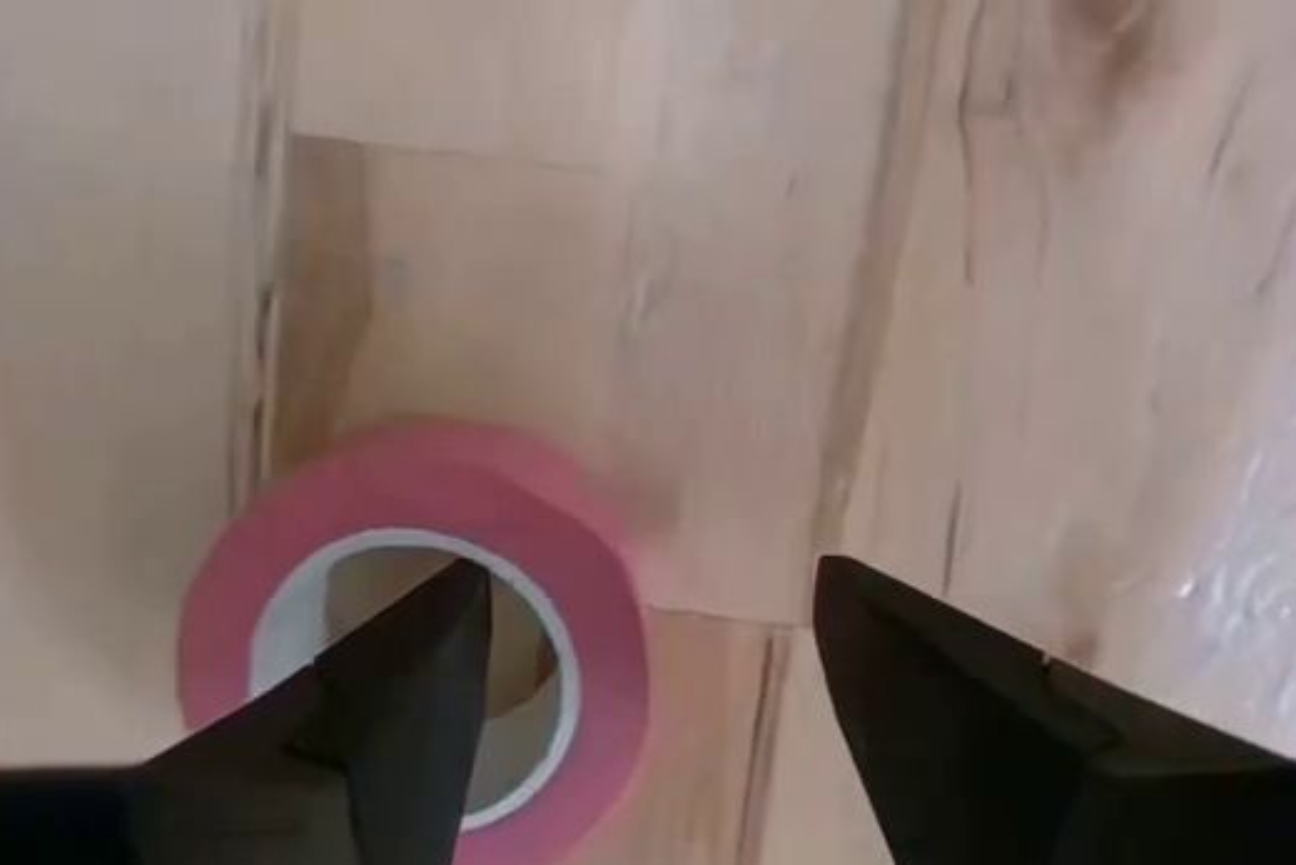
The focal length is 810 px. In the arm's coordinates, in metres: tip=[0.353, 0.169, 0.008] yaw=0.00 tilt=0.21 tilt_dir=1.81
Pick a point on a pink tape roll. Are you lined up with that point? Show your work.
Pink tape roll: pixel (469, 484)
Where the gripper would land: (662, 553)
Gap right in the picture: about -0.025 m
Gap up in the picture: about 0.015 m
Picture right, in the arm's axes = (cos(yaw), sin(yaw)) = (cos(0.00), sin(0.00)) = (1.000, 0.000)
Picture up, in the arm's axes = (-sin(yaw), cos(yaw)) = (0.000, 1.000)
Move = gap right * picture right + gap up * picture up = -0.025 * (1.000, 0.000) + 0.015 * (0.000, 1.000) = (-0.025, 0.015) m
New position = tip + move = (0.353, 0.169) + (-0.025, 0.015) = (0.328, 0.184) m
Length of the move = sqrt((-0.025)^2 + 0.015^2) = 0.029 m
Lined up (within 0.02 m)? 0.029 >= 0.02, so no
